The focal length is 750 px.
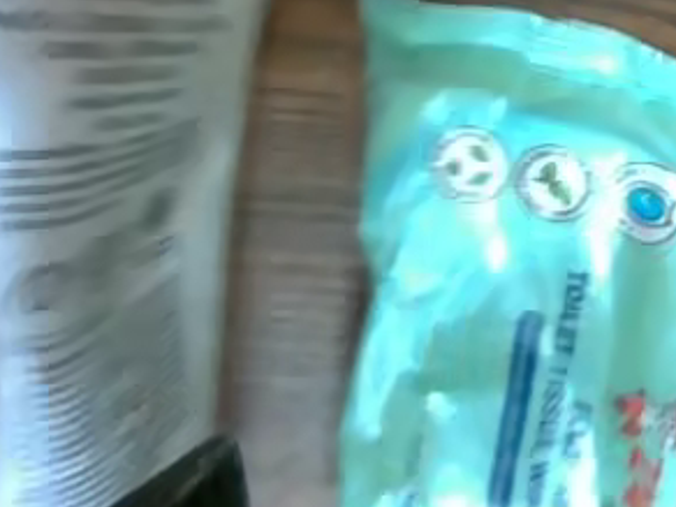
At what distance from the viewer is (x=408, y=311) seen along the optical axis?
0.13m

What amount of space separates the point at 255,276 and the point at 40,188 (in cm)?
6.8

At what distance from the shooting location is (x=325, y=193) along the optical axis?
155 mm

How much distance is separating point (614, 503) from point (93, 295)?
0.10 metres

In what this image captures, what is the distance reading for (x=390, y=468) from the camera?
0.15 meters

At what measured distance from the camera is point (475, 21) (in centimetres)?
12.4

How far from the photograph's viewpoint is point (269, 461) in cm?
18.3

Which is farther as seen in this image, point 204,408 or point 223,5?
point 204,408

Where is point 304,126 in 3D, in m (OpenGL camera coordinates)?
(-0.006, 0.025, -0.150)

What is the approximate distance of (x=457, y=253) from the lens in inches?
4.97

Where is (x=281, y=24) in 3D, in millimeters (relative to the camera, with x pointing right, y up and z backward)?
(-10, 43, -142)

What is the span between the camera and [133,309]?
12.2 cm

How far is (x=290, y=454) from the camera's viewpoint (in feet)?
0.60

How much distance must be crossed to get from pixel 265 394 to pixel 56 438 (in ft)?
0.21

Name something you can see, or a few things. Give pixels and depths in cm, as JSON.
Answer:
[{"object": "tissue pack", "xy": [540, 348], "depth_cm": 12.9}]

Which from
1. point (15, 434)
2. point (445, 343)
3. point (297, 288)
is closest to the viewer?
point (15, 434)

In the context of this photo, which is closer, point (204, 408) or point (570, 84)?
point (570, 84)

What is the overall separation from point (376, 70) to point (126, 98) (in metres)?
0.05
